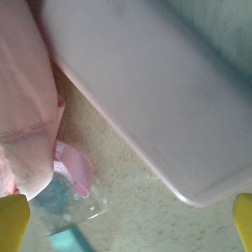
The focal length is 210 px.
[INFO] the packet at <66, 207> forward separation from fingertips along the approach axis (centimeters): 14.8
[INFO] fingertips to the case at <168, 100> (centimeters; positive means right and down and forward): (2.7, -2.6, 7.0)
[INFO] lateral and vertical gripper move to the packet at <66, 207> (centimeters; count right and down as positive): (-9.1, 16.4)
